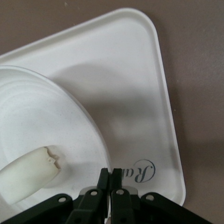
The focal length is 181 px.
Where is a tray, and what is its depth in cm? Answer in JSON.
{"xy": [127, 70], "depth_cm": 19.3}
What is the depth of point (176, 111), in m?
0.187
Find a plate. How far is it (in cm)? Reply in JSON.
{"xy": [19, 112], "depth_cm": 18.3}
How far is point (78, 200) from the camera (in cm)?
11.9
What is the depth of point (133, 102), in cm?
19.6
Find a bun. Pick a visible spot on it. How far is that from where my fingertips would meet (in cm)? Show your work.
Where the fingertips would meet: pixel (111, 178), depth ≈ 16.4 cm
Bun: pixel (26, 175), depth ≈ 16.9 cm
Ahead = object depth - fingertip depth = 16.9 - 16.4 = 0.5 cm
Right of the fingertips ≈ -8.0 cm
Down from the fingertips ≈ 0.0 cm
Total distance = √(ahead² + right² + down²) = √(0.5² + (-8.0)² + 0.0²) = 8.0 cm
